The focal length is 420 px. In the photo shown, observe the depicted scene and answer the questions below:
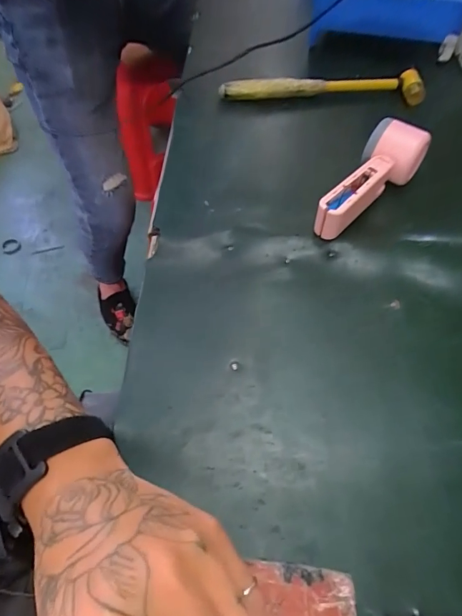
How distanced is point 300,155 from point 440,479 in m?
0.46

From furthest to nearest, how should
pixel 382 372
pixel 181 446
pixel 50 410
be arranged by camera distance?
pixel 382 372 → pixel 181 446 → pixel 50 410

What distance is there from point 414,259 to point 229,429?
251 millimetres

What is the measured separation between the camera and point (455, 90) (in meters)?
0.56

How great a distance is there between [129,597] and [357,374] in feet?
0.82

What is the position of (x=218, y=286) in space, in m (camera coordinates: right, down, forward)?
(-0.012, -0.021, 0.404)

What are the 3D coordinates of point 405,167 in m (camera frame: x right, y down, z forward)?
(0.184, -0.149, 0.444)

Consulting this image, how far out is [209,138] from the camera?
575 millimetres

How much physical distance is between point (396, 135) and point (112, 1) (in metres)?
0.57

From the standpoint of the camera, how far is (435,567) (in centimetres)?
28.2

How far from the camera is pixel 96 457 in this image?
9.97 inches

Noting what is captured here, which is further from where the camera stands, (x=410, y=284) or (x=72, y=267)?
(x=72, y=267)

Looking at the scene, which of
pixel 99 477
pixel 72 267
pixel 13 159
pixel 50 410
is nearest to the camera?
pixel 99 477

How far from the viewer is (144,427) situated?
331mm

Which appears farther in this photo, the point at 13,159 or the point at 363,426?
the point at 13,159

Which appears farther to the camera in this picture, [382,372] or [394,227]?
[394,227]

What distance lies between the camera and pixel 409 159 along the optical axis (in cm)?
43.8

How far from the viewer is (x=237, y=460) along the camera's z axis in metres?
0.32

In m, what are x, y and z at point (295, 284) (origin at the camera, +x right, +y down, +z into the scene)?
(0.062, -0.022, 0.405)

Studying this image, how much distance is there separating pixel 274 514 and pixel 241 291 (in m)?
0.19

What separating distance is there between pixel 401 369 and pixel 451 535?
0.414 feet

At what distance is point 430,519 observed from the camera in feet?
0.98

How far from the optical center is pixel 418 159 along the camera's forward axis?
45.2cm
